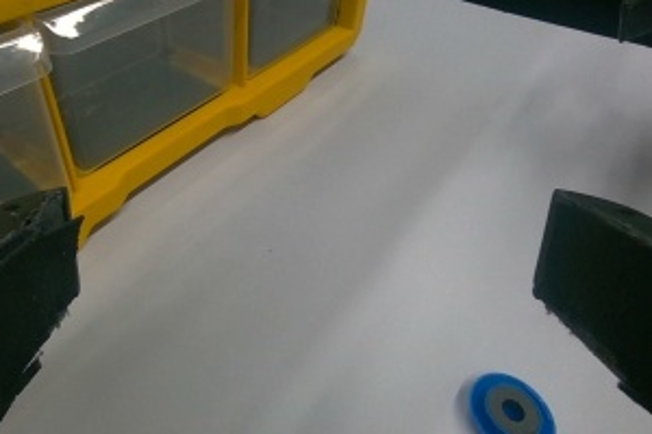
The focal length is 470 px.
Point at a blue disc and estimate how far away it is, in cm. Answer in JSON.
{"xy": [507, 406], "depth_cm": 16.7}
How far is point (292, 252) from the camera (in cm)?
22.4
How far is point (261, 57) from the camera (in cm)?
29.4
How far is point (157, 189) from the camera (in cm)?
25.3
